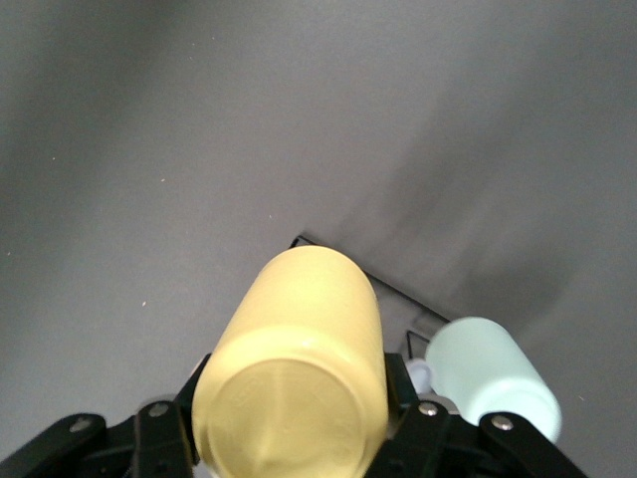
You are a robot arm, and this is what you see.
the yellow cup seen at (x=299, y=358) depth estimate	11.5 cm
viewer distance to the spot at (x=621, y=283)	37.3 cm
the spot at (x=358, y=257) camera range	38.0 cm
